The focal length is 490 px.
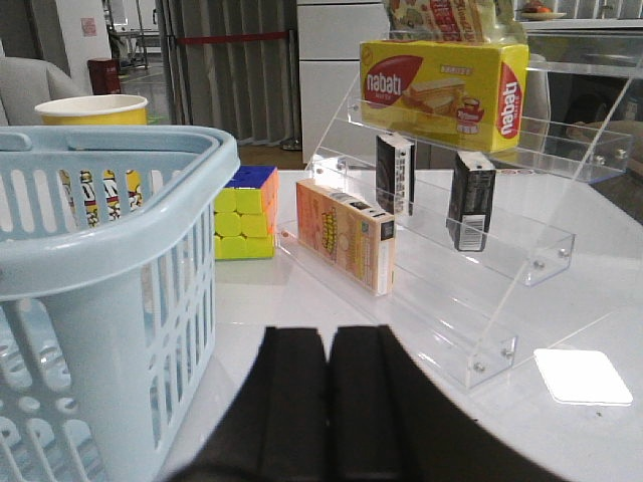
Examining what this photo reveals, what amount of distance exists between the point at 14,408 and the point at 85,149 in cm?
21.2

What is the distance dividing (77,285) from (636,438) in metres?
0.358

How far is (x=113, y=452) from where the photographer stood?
0.268 metres

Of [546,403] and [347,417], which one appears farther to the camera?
[546,403]

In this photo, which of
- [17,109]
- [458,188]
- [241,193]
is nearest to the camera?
[458,188]

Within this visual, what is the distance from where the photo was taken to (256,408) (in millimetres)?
87

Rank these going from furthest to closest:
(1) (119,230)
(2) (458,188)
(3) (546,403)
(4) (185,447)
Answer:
(2) (458,188), (3) (546,403), (4) (185,447), (1) (119,230)

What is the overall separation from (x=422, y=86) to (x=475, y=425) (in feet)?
1.490

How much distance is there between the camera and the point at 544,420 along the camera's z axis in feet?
1.153

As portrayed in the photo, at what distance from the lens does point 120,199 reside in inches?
15.71

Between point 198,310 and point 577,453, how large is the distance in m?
0.270

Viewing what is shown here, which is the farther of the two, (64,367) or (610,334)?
(610,334)

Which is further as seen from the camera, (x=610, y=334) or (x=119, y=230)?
(x=610, y=334)

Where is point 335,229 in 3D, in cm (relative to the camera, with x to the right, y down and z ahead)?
(1.8, 0.0, 52.6)

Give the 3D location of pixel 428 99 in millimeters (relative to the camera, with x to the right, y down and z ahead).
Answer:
(109, -128, 492)

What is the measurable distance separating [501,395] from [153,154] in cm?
32.3

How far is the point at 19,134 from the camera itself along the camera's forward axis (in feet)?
1.292

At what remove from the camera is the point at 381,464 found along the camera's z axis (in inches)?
3.06

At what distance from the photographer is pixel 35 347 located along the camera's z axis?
0.229 metres

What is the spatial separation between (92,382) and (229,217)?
330 mm

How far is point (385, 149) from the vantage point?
0.488 meters

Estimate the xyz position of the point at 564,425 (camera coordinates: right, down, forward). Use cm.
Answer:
(17.0, 13.6, 34.6)

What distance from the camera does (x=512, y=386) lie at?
383 mm
